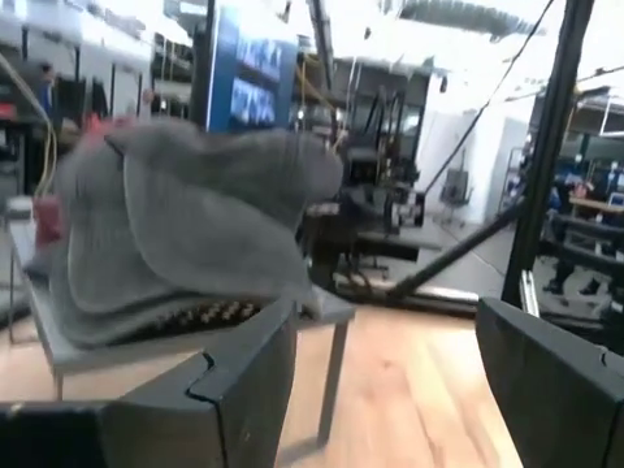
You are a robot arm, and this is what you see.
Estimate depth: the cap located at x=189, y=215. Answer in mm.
I'd say 267 mm.
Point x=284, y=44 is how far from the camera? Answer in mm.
Estimated at 1527 mm.
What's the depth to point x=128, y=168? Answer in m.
Maybe 0.295 m.
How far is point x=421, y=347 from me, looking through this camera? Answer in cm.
63.7 cm from the camera.
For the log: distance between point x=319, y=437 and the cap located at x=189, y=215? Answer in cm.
It's about 26.3 cm.
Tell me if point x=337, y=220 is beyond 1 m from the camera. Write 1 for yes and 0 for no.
0
